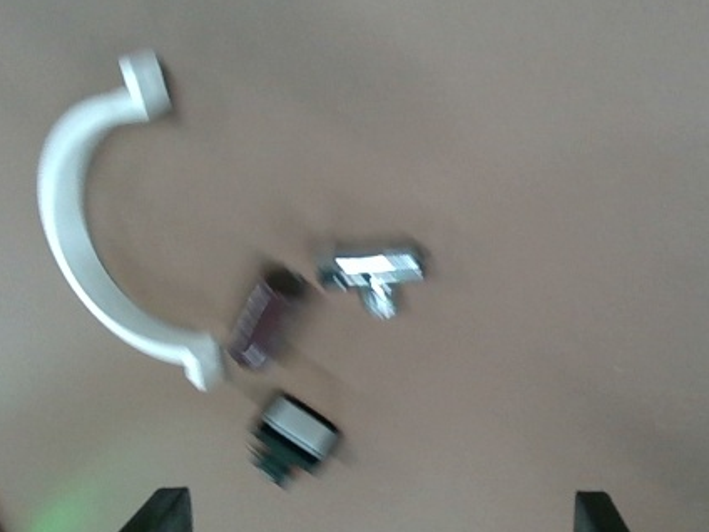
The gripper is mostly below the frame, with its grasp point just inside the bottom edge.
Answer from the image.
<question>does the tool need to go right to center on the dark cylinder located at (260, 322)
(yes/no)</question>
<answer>No</answer>
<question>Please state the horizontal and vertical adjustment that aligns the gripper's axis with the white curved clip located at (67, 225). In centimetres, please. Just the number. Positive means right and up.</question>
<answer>-21.3, 7.6</answer>
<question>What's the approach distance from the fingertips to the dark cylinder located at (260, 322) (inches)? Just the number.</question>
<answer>8.6</answer>
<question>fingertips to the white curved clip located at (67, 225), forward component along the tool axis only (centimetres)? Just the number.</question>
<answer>24.6</answer>
